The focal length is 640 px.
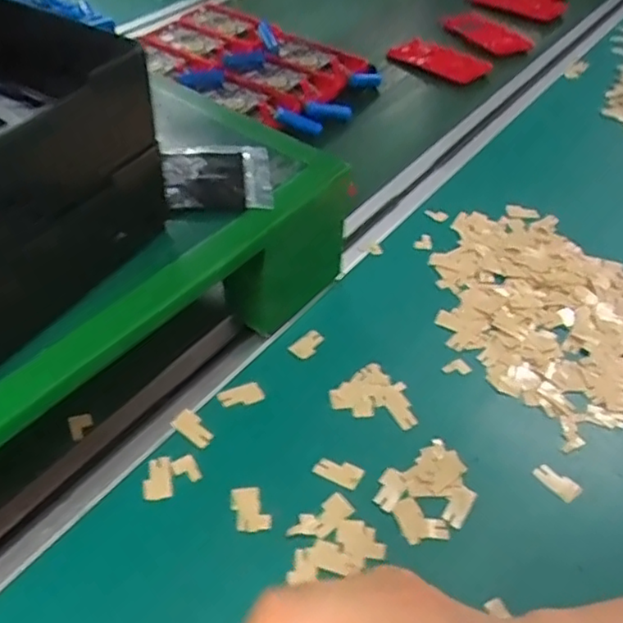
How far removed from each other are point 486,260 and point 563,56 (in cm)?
38.9

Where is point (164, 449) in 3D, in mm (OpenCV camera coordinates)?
(-93, 88, 408)

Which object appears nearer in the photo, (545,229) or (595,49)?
(545,229)

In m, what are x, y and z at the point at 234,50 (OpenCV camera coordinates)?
(-0.090, -0.303, 0.747)

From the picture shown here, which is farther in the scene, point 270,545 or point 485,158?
point 485,158

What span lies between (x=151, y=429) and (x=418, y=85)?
0.565 metres

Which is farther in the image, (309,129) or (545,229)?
(309,129)

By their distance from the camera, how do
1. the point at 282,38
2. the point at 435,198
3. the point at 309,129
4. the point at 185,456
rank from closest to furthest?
the point at 185,456 → the point at 309,129 → the point at 282,38 → the point at 435,198

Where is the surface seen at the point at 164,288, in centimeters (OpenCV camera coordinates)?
(-8.3, -1.3, 36.2)

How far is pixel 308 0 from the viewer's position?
133.3 centimetres

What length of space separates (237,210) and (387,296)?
160mm

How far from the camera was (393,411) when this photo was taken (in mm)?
436

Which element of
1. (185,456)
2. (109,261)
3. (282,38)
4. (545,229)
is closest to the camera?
(109,261)

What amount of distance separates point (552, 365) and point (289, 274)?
7.94 inches

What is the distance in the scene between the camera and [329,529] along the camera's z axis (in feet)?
1.232

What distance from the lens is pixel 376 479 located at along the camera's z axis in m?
0.401

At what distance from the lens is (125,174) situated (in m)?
0.340

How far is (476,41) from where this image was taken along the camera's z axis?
2.809 feet

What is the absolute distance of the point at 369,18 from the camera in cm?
129.1

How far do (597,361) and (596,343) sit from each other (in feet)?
0.049

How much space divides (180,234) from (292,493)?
171mm

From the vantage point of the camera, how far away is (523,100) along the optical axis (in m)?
0.710

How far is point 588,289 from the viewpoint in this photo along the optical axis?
517mm
